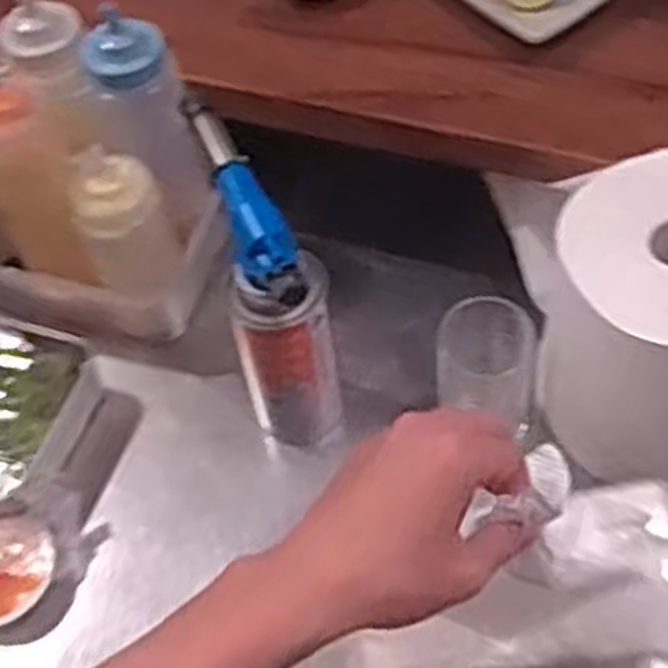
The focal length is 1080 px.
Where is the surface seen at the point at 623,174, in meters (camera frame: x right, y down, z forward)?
(0.189, -0.104, 0.678)

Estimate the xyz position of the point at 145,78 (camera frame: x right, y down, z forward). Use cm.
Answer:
(-13.3, -18.3, 76.6)

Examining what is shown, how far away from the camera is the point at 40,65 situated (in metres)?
0.79

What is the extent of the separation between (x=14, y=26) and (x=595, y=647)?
571 mm

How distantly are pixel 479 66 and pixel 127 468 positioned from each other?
0.41 m

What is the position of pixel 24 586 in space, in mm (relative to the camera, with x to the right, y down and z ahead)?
(-206, 168, 776)

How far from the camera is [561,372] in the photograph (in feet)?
2.67

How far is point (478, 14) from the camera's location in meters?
0.82

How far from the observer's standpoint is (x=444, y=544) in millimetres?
488

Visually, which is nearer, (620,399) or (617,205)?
(617,205)

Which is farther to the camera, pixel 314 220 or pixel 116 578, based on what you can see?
pixel 314 220

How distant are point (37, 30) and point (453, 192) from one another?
1.349 ft

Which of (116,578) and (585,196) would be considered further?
(116,578)

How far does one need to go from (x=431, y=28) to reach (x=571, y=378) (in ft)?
0.96

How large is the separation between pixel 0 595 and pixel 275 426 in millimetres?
216

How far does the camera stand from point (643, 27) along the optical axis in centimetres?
79.0

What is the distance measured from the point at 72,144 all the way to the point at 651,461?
0.49 m

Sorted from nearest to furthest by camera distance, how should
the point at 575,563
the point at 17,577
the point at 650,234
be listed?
1. the point at 575,563
2. the point at 650,234
3. the point at 17,577

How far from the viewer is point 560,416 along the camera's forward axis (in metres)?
0.82

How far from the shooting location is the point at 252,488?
88.2 cm

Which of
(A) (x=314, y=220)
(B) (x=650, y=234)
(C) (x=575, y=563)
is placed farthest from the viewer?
(A) (x=314, y=220)

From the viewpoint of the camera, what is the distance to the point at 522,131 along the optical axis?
0.78 meters

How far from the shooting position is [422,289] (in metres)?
0.90
